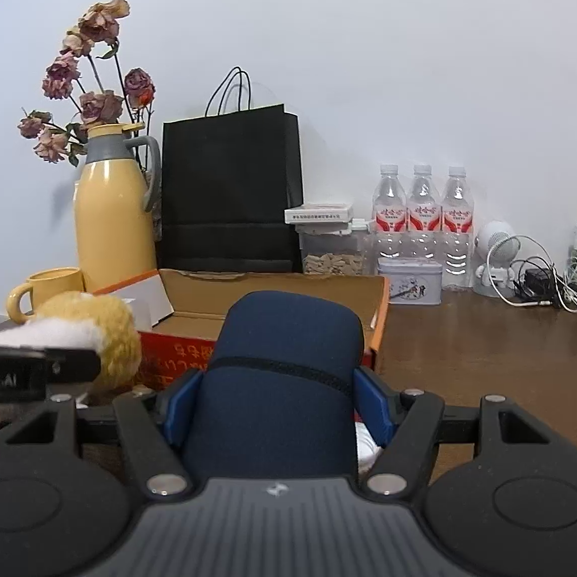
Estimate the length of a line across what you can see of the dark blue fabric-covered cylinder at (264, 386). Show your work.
True size: about 5.2 cm
Opposite edges: (202, 383), (350, 391)
Size in pixels = sqrt((350 - 202)^2 + (391 - 383)^2) = 148 px
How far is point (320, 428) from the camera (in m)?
0.112
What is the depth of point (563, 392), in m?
0.266
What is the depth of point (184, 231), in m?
0.675
